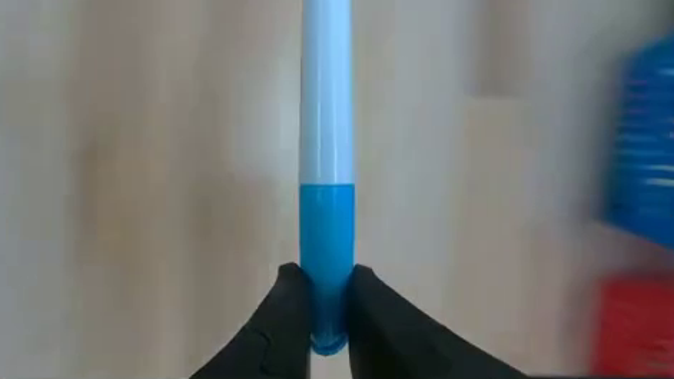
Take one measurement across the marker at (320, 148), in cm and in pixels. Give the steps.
Physical size ~ 1.1 cm
Opposite edges: (301, 148), (352, 148)
Size in pixels = 352 - 301 = 51 px
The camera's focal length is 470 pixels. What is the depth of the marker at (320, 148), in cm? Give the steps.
Distance from the camera = focal length * physical size / size in pixels = 470 * 1.1 / 51 = 10.1 cm
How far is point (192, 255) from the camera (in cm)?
19.8
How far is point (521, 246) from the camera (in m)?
0.24
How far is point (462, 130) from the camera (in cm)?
22.4
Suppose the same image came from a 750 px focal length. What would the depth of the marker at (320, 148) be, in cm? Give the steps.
Distance from the camera = focal length * physical size / size in pixels = 750 * 1.1 / 51 = 16.2 cm
